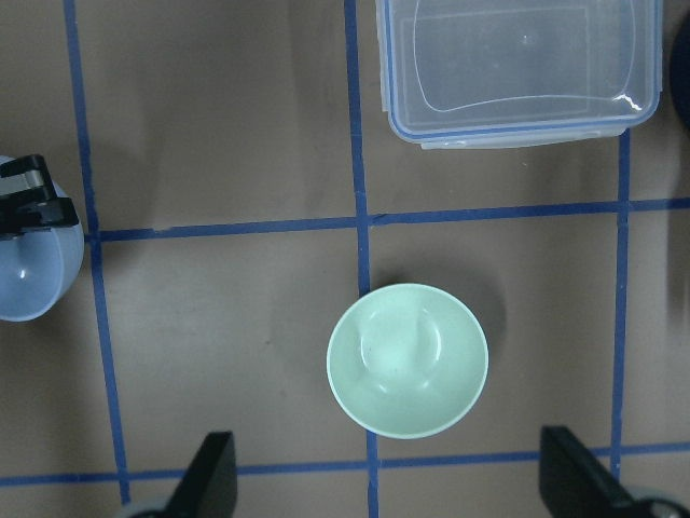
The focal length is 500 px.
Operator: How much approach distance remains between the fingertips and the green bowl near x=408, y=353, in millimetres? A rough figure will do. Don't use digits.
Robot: three hundred three millimetres
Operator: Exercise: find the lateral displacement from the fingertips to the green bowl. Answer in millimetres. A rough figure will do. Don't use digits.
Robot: right: forty-four millimetres
